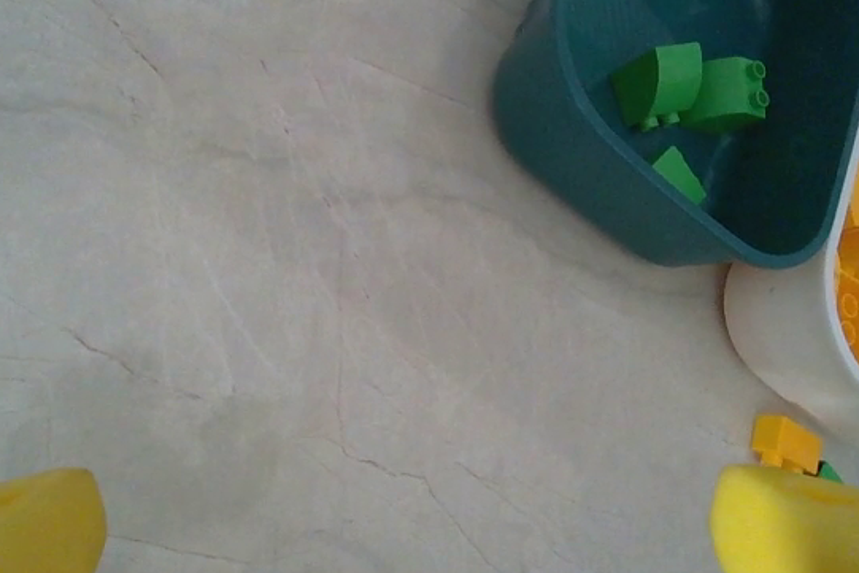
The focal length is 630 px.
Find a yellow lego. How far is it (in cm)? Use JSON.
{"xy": [781, 445], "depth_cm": 30.9}
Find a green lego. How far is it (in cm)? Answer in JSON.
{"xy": [658, 84], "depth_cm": 29.5}
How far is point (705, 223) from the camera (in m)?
0.24
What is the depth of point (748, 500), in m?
0.08
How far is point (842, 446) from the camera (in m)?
0.35
